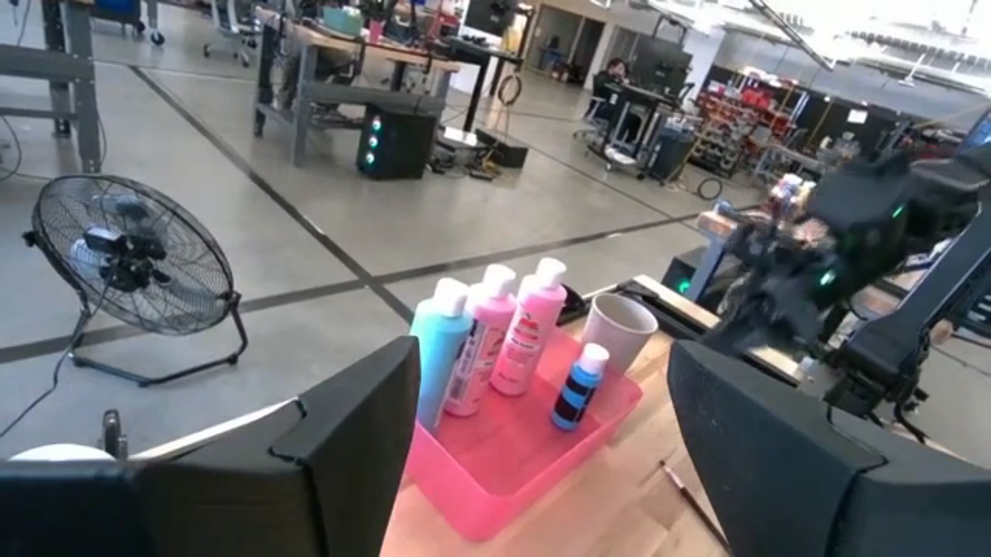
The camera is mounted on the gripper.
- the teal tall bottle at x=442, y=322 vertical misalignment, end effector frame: down: 5 inches
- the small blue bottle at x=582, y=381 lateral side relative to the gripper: right
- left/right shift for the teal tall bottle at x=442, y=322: left: 2 inches
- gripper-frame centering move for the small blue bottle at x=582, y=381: right: 3 inches and down: 9 inches
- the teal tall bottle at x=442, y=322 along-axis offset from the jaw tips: 11 inches
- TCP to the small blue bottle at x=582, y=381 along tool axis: 14 inches
